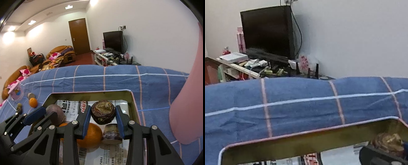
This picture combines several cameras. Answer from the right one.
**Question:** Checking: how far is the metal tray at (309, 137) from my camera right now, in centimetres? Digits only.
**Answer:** 18.4

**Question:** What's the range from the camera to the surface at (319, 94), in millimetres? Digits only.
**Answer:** 241

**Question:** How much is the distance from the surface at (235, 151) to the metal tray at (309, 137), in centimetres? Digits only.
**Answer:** 7.4

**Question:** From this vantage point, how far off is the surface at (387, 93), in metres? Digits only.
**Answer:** 0.259

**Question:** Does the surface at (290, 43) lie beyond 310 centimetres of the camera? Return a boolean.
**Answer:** false

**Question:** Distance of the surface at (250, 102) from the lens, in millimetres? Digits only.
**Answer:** 227

